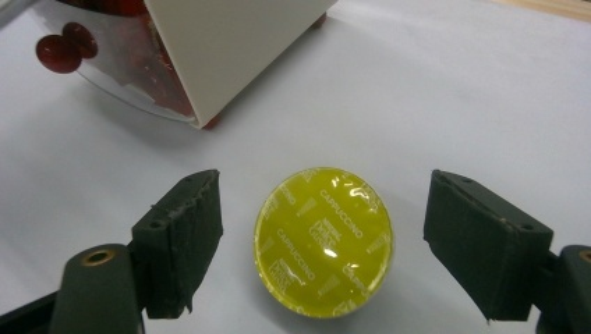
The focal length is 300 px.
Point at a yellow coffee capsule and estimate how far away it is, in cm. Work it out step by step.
Pixel: (324, 242)
Edge pixels: (254, 242), (392, 242)
Apparent size = 392 - 254 = 138 px
Physical size ~ 5.2 cm
Distance from the camera = focal length * physical size / apparent size = 300 * 5.2 / 138 = 11.3 cm
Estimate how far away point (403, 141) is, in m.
0.176
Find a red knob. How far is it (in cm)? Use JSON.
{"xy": [59, 45], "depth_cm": 13.9}
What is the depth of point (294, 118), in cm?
18.8
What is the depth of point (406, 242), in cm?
14.3
